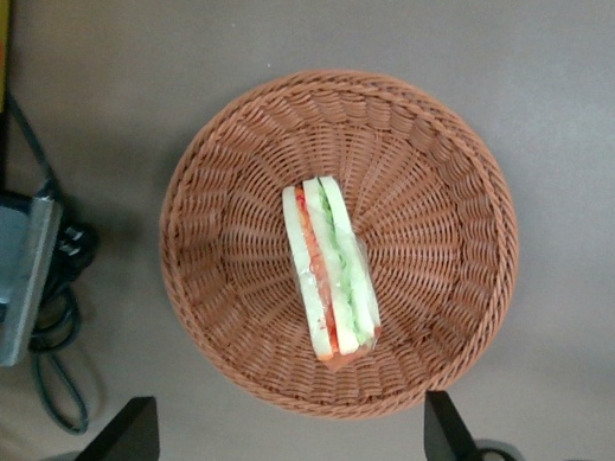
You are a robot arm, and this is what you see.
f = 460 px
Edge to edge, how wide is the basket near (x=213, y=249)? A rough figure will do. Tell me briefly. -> Roughly 288 mm.
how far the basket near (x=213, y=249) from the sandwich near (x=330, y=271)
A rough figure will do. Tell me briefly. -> 138 mm
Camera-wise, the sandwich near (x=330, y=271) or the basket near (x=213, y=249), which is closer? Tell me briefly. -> The sandwich, I think.
